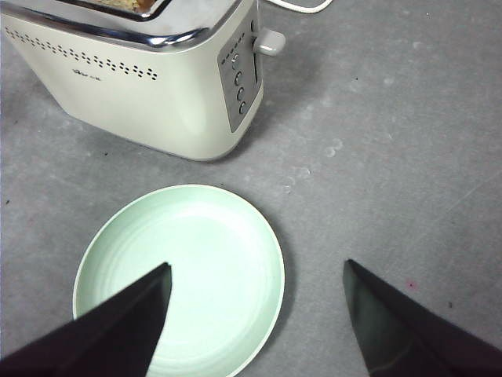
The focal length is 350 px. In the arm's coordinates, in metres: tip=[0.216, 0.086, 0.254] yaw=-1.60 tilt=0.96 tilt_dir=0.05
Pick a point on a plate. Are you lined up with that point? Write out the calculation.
Plate: at (180, 267)
Going straight down, the gripper lands at: (283, 364)
Error right in the picture ≈ -0.103 m
Error up in the picture ≈ 0.088 m
Picture right, in the arm's axes = (cos(yaw), sin(yaw)) = (cos(-1.60), sin(-1.60)) = (-0.029, -1.000)
Picture up, in the arm's axes = (-sin(yaw), cos(yaw)) = (1.000, -0.029)
Move = error right × picture right + error up × picture up = -0.103 × (-0.029, -1.000) + 0.088 × (1.000, -0.029) = (0.091, 0.100) m
New position = tip + move = (0.216, 0.086) + (0.091, 0.100) = (0.307, 0.186) m
Length of the move = √(0.091² + 0.100²) = 0.135 m
Lined up (within 0.02 m)? 0.135 ≥ 0.02, so no
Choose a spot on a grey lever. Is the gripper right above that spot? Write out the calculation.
Grey lever: at (271, 41)
Going straight down, the gripper lands at: (283, 364)
Error right in the picture ≈ 0.001 m
Error up in the picture ≈ 0.267 m
Picture right, in the arm's axes = (cos(yaw), sin(yaw)) = (cos(-1.60), sin(-1.60)) = (-0.029, -1.000)
Picture up, in the arm's axes = (-sin(yaw), cos(yaw)) = (1.000, -0.029)
Move = error right × picture right + error up × picture up = 0.001 × (-0.029, -1.000) + 0.267 × (1.000, -0.029) = (0.267, -0.009) m
New position = tip + move = (0.216, 0.086) + (0.267, -0.009) = (0.483, 0.077) m
Length of the move = √(0.267² + (-0.009)²) = 0.267 m
Lined up (within 0.02 m)? 0.267 ≥ 0.02, so no
